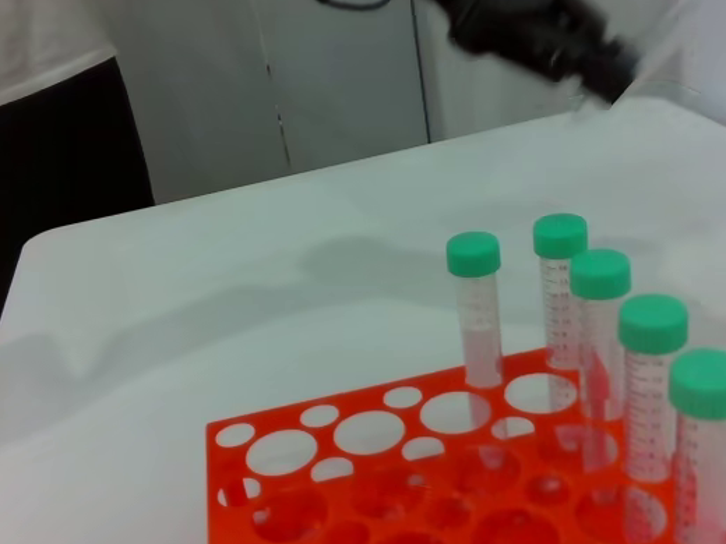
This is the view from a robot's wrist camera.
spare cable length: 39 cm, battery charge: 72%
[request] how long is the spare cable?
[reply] the spare cable is 39 cm long.
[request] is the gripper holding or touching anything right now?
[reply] no gripper fingers can be clearly made out here, and nothing is plainly being held.
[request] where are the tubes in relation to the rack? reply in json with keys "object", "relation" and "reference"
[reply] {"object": "tubes", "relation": "in", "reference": "rack"}
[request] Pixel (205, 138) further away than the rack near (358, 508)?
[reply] Yes.
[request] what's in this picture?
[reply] a red rack with several green-capped clear tubes in it sits on a white table, with a blurry dark object above and part of a person at the left edge.
